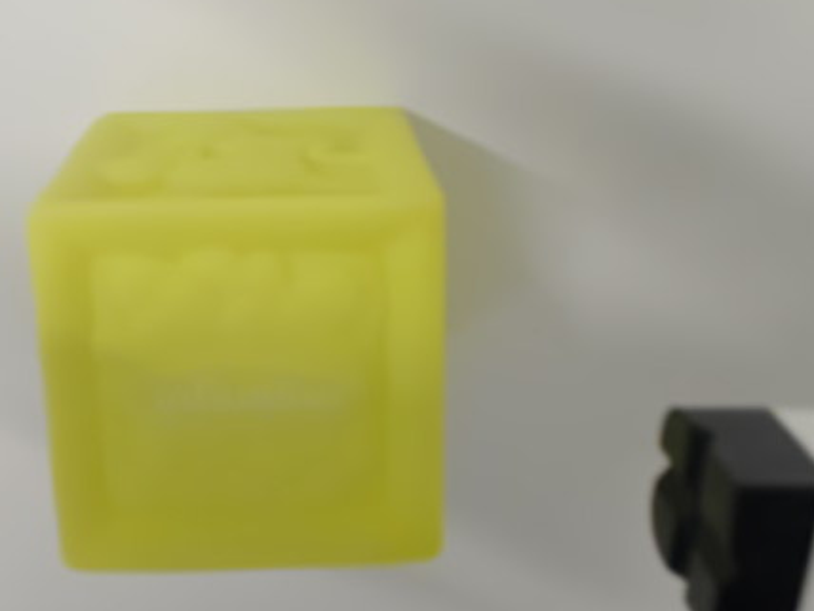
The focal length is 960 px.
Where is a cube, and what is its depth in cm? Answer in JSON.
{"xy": [238, 267], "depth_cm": 12.8}
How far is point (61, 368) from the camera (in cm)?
13.1
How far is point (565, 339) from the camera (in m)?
0.19
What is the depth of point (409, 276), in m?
0.13
